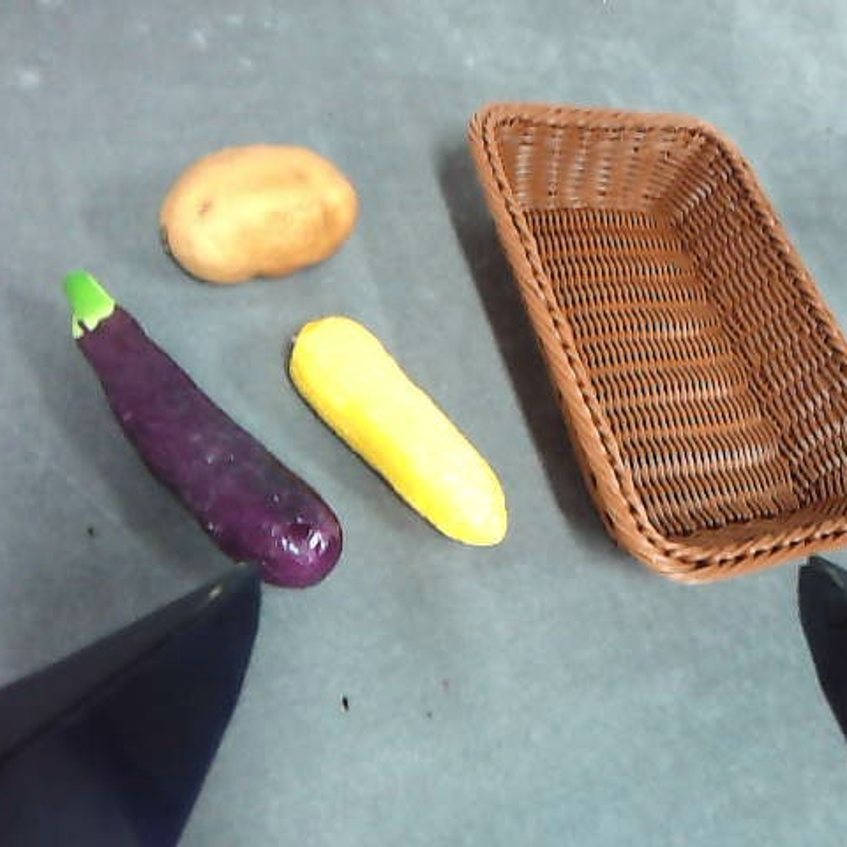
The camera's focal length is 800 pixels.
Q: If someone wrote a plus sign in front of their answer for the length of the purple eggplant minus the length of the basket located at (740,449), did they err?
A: Yes
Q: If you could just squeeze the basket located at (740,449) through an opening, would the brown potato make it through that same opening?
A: Yes
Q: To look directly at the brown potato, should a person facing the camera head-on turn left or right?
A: Right
